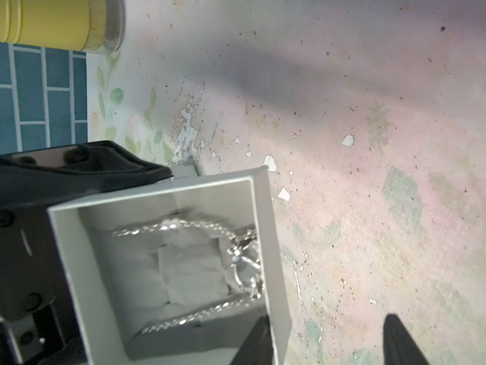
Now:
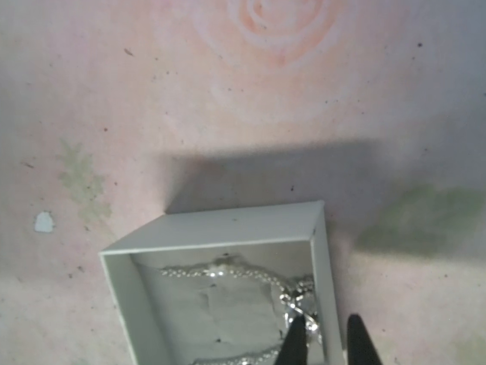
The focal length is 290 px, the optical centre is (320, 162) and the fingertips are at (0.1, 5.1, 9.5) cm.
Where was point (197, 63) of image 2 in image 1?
[469, 70]
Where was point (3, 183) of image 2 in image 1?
[335, 116]
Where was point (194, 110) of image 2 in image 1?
[458, 95]
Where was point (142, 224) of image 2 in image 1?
[403, 154]
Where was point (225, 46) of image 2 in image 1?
out of view
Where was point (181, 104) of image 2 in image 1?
[452, 91]
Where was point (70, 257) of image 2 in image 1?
[354, 162]
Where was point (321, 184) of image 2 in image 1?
out of view
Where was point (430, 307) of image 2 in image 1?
out of view
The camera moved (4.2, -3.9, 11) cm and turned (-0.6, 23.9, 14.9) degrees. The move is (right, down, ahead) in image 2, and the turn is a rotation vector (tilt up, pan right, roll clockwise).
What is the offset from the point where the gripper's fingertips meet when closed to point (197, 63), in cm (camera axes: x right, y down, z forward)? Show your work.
Match in image 1: (469, 70)
Lens distortion: small
With the camera's turn undone = (469, 70) rotated by (0.6, -23.9, -14.9) degrees = (313, 58)
Disparity in x = 313 - 197 = 116 px
Pixels from centre = 313 - 320 = -7 px
Depth = (focal length × move right - pixels from centre × move ahead) / disparity = (290 × 4.2 - (-7) × 11) / 116 = (1218 - (-77)) / 116 = 1295 / 116 = 11.2 cm
Right of the camera ≈ -4.8 cm
Down from the camera ≈ -3.6 cm
Offset = (right, down, depth) - fingertips = (-4.8, -3.6, 11.2) - (0.1, 5.1, 9.5) = (-4.9, -8.7, 1.7) cm
Between the fingers? no
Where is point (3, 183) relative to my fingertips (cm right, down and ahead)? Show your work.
Match in image 1: (335, 116)
Lens distortion: small
With the camera's turn undone = (335, 116) rotated by (0.6, -23.9, -14.9) degrees = (196, 123)
Disparity in x = 196 - 3 = 193 px
Pixels from centre = 196 - 320 = -124 px
Depth = (focal length × move right - pixels from centre × move ahead) / disparity = (290 × 4.2 - (-124) × 11) / 193 = (1218 - (-1364)) / 193 = 2582 / 193 = 13.4 cm
Right of the camera = (x - centre x) × depth / focal length = (3 - 320) × 13.4 / 290 = -14.6 cm
Down from the camera = (y - centre y) × depth / focal length = (183 - 162) × 13.4 / 290 = 1.0 cm
Offset = (right, down, depth) - fingertips = (-14.6, 1.0, 13.4) - (0.1, 5.1, 9.5) = (-14.7, -4.1, 3.9) cm
Between the fingers? no
